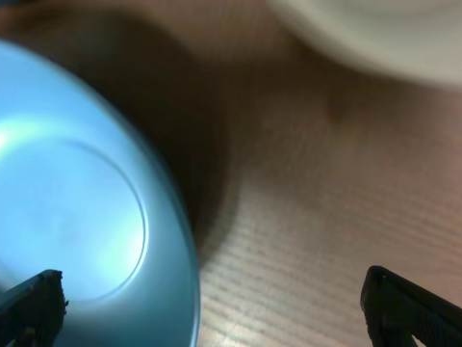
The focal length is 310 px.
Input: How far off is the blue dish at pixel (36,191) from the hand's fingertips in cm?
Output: 12.1
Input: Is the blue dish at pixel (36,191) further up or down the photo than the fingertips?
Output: up
